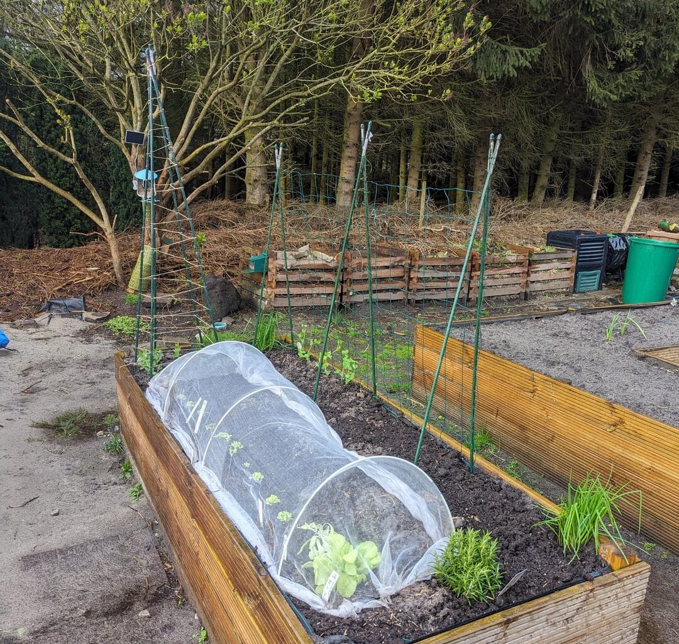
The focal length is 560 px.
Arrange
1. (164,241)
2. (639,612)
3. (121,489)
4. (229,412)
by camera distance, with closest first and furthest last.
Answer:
(639,612) → (229,412) → (121,489) → (164,241)

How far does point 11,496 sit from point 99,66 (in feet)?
24.6

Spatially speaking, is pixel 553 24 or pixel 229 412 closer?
pixel 229 412

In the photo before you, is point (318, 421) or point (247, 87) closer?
point (318, 421)

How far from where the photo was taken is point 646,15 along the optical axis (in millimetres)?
10539

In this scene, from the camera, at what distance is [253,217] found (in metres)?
10.2

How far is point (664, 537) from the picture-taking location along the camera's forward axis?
3.10 metres

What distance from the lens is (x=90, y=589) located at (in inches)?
112

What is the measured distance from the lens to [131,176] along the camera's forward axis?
10539 mm

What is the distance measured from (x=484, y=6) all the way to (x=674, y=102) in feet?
24.1

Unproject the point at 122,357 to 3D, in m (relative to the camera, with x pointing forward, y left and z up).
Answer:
(4.62, 1.80, -0.29)

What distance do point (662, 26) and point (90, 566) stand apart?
1322cm

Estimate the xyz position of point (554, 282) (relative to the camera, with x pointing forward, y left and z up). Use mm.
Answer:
(9172, -3527, 645)

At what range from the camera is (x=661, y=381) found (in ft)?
13.5

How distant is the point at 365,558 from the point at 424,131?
1219cm

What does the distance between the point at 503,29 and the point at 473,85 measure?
114cm

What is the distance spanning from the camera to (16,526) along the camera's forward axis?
11.0 feet

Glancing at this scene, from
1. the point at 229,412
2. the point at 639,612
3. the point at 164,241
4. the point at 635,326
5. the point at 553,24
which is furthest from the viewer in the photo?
the point at 553,24

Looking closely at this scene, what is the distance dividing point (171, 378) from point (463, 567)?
229 centimetres

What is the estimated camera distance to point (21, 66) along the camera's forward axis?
8.21 metres

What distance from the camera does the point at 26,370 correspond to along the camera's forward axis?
582cm

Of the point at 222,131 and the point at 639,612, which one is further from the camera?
the point at 222,131

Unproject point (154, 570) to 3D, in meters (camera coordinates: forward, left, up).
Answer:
(3.04, 1.00, -1.35)
